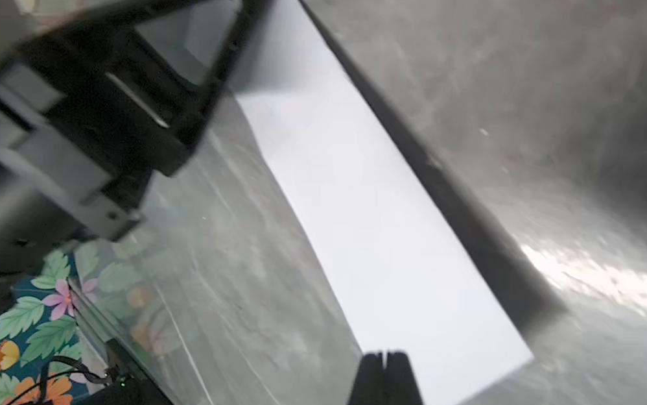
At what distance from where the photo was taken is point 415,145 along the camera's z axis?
0.493ft

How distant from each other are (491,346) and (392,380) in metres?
0.071

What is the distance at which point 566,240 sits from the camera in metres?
0.118

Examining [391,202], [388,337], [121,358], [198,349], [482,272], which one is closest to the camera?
[482,272]

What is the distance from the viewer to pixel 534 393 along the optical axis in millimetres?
141

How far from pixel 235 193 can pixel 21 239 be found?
10.4 cm

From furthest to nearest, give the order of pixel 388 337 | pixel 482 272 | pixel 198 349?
1. pixel 198 349
2. pixel 388 337
3. pixel 482 272

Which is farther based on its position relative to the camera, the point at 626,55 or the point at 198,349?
the point at 198,349

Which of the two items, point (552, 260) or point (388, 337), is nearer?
point (552, 260)

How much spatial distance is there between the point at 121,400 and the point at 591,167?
0.516 meters

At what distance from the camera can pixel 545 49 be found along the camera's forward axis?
0.107 m

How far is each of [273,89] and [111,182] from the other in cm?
7.8

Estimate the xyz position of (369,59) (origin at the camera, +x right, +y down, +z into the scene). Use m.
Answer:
(0.018, -0.050, 0.156)

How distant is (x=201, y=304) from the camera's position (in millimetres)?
349

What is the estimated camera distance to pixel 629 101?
9.6 centimetres

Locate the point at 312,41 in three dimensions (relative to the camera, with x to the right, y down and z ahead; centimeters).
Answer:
(-0.4, -6.3, 17.6)

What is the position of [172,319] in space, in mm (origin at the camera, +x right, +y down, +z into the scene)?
(-124, 88, 406)

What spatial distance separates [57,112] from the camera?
15.5cm

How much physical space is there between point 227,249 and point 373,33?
0.178 m

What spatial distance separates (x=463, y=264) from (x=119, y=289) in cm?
47.1

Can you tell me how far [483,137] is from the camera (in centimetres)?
12.9

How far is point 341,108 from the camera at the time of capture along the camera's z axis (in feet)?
0.571

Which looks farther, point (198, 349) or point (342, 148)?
point (198, 349)
